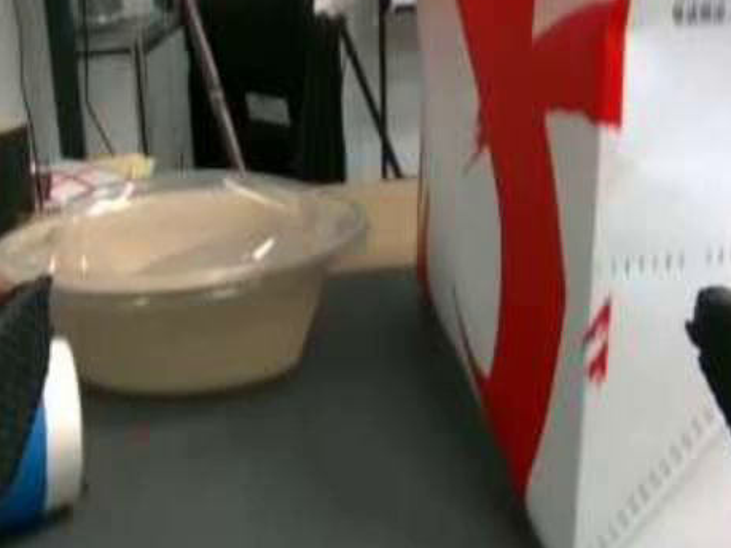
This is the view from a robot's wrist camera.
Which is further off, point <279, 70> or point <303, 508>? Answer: Point <279, 70>
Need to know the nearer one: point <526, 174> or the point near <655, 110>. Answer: The point near <655, 110>
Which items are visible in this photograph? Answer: A beige bowl with a clear cover, a white and red box, and a blue and white cylindrical object are visible on a dark grey surface.
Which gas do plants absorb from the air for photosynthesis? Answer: Carbon dioxide.
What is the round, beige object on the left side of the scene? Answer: It is a bowl with a clear, shiny cover.
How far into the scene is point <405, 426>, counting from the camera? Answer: 38.7 cm
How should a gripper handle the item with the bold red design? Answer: Grip opposite sides gently to avoid crushing it.
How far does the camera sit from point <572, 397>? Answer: 26.4 cm
